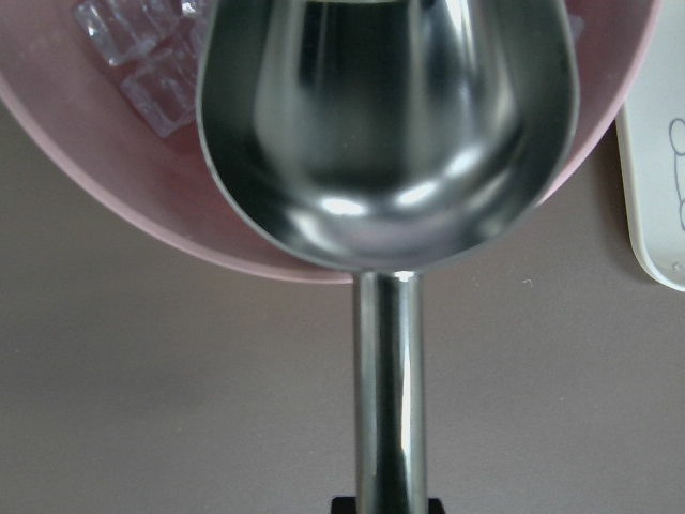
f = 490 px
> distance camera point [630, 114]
25.2 centimetres
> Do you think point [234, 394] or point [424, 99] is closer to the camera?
point [424, 99]
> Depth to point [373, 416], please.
10.5 centimetres
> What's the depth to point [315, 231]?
12.4 centimetres
